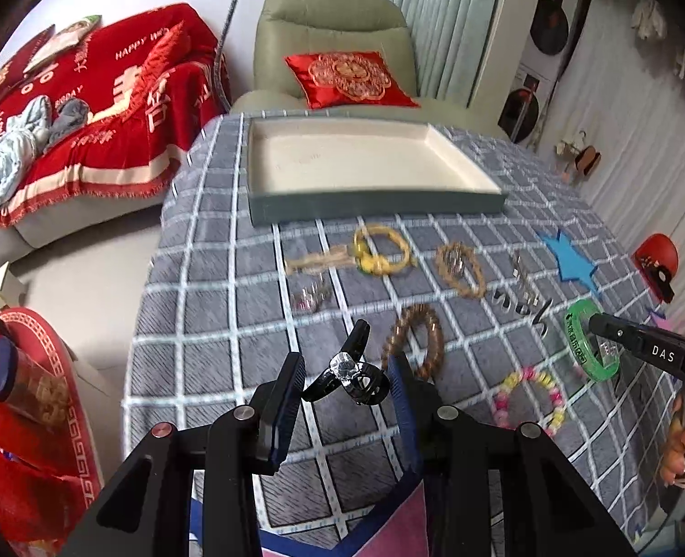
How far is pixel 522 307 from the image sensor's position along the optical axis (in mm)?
217

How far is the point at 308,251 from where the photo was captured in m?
0.227

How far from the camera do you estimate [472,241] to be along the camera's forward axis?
0.265 m

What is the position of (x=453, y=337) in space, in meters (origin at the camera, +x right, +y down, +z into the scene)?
(0.080, 0.042, 0.189)

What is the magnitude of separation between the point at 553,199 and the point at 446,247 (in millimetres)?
349

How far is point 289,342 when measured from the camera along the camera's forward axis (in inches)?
6.92

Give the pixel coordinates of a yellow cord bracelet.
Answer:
[382, 249]

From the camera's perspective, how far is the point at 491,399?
0.524 ft

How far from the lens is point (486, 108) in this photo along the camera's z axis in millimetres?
1134

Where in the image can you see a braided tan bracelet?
(461, 270)

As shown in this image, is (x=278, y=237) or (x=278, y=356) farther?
(x=278, y=237)

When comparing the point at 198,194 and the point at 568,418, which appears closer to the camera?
the point at 568,418

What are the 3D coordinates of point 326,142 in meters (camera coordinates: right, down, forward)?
(-0.023, -0.191, 0.363)

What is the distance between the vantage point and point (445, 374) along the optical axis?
17.0 centimetres

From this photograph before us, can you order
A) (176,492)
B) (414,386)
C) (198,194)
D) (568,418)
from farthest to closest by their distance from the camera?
(198,194) > (568,418) > (414,386) > (176,492)

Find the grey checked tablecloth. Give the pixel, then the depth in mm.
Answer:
[216,295], 191 mm

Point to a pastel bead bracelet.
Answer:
[527, 402]

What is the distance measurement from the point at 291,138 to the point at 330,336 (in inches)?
12.16

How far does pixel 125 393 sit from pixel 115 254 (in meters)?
1.098

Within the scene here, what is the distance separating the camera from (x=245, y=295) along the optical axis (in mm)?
195

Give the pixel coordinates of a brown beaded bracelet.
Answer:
(416, 340)

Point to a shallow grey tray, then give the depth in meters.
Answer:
[370,201], 0.248 meters

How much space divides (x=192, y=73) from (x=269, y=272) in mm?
803
